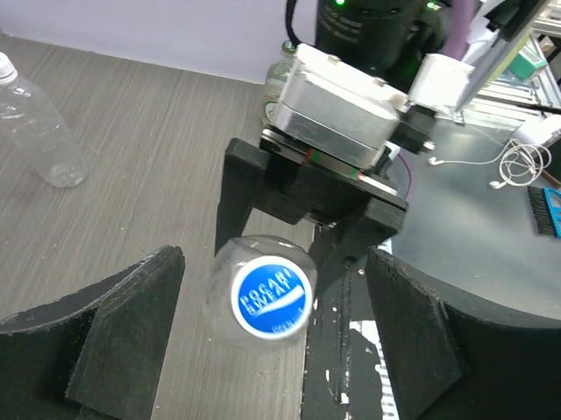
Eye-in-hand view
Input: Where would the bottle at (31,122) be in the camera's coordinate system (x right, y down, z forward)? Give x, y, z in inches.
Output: (-12.2, -4.4, 16.7)
